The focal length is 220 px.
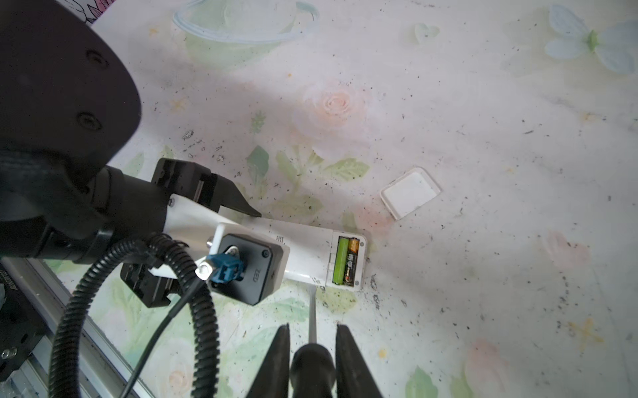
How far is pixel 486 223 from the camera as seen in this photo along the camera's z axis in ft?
0.746

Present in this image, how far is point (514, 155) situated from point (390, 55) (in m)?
0.192

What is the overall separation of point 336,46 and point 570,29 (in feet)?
0.933

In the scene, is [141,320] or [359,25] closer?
[141,320]

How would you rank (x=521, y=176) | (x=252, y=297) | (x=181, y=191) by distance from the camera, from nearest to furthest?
1. (x=252, y=297)
2. (x=181, y=191)
3. (x=521, y=176)

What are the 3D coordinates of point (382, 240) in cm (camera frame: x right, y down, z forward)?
(7.4, 3.0, 23.8)

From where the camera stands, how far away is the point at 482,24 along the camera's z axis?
296 mm

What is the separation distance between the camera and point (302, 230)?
9.23 inches

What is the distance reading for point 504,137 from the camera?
0.249 metres

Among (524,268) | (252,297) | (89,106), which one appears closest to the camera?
(89,106)

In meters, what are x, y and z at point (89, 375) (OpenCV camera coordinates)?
(-0.253, 0.173, 0.250)

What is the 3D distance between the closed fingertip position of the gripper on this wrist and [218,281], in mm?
48

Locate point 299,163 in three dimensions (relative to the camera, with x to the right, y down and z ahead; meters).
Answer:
(-0.017, -0.056, 0.280)

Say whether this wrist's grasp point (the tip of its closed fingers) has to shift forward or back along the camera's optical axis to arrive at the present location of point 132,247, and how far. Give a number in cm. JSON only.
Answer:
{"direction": "forward", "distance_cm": 3.2}

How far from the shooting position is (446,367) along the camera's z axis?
200mm

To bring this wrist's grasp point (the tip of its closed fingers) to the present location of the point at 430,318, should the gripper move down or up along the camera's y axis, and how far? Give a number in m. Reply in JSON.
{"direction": "down", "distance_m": 0.045}

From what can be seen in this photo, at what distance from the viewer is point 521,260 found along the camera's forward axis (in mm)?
214

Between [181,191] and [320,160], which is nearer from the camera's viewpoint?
[181,191]

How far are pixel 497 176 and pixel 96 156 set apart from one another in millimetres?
317

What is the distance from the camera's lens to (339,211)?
0.254 m

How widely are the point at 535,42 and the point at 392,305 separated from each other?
349 millimetres

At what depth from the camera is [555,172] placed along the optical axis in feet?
0.757

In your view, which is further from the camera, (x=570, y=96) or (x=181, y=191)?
(x=570, y=96)

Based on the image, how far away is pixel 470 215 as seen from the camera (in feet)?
0.761

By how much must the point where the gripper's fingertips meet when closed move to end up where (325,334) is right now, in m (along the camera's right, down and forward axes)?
(0.014, 0.065, 0.128)

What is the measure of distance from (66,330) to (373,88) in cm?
34.6

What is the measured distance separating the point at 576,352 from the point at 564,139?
0.196m
